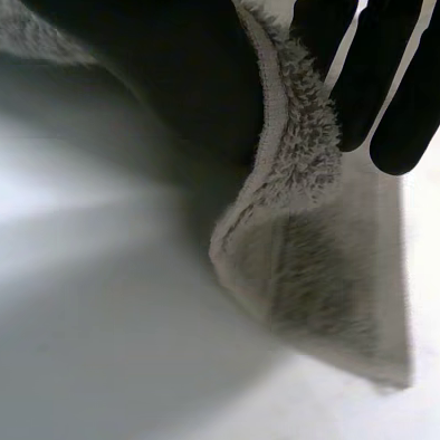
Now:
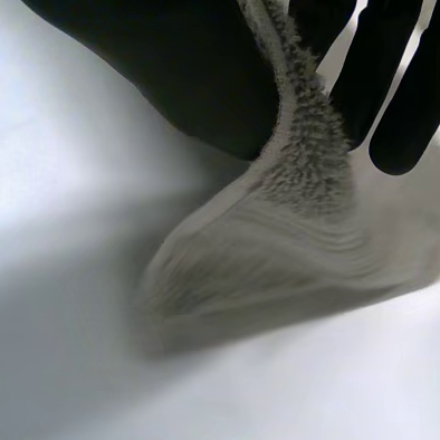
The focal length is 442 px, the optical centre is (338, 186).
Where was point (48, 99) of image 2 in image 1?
[113, 182]
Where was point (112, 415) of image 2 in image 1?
out of view
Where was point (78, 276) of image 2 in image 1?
[172, 396]
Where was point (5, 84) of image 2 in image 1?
[65, 170]
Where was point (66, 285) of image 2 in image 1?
[160, 411]
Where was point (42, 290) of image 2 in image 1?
[135, 423]
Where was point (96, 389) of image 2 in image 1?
out of view
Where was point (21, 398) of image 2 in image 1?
out of view
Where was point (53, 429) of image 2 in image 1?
out of view
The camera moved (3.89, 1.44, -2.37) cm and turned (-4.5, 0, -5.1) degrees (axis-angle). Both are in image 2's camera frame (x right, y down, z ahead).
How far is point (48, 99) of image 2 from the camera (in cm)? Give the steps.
In image 1: (113, 182)
Lens distortion: small
Corrected for the turn = (113, 182) rotated by (4.5, 0, 5.1) degrees = (115, 127)
Shift in x = 115 - 48 = 67 px
Pixels from centre = 115 - 338 = -223 px
Depth = (focal length · move right - pixels from centre · move ahead) / shift = (442 · 3.89 - (-223) · (-2.37)) / 67 = (1719.38 - 528.51) / 67 = 1190.87 / 67 = 17.8 cm
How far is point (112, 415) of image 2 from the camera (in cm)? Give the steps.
In image 1: out of view, so can't triangulate
Estimated depth ≈ 14.3 cm
